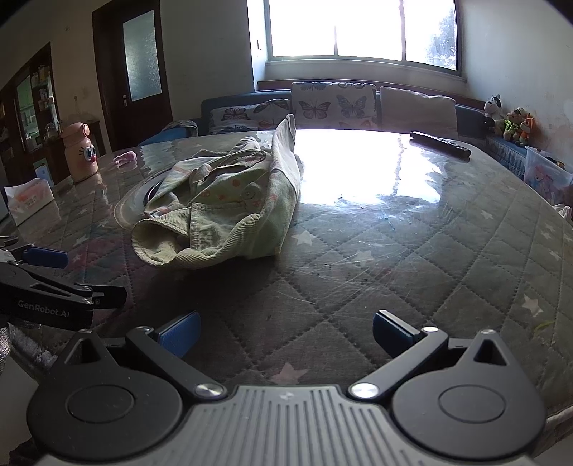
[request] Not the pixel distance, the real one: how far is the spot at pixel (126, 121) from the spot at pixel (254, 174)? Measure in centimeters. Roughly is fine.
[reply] Best guess: 291cm.
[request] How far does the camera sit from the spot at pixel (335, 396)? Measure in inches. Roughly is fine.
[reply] About 2in.
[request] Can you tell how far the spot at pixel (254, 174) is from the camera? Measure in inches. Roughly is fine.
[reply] Its depth is about 11in.
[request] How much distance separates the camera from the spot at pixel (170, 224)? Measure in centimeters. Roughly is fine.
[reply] Around 19cm.
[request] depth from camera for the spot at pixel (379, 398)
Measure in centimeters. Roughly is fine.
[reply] Approximately 5cm.
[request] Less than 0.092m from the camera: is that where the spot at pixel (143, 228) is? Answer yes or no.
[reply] no
